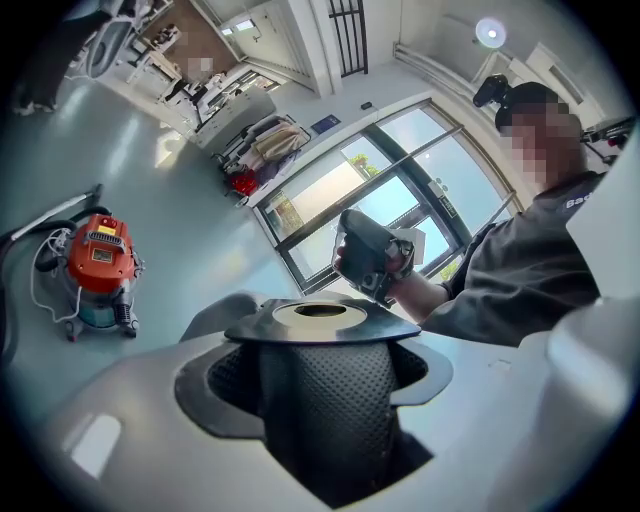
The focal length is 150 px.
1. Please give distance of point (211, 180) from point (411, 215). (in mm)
roughly 2978 mm
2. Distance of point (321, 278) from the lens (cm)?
roughly 229.0 cm
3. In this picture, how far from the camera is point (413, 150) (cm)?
roughly 200.1 cm
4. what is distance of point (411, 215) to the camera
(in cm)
roughly 203.2 cm
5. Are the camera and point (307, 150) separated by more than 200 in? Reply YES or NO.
NO
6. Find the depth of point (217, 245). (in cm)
roughly 131.4 cm
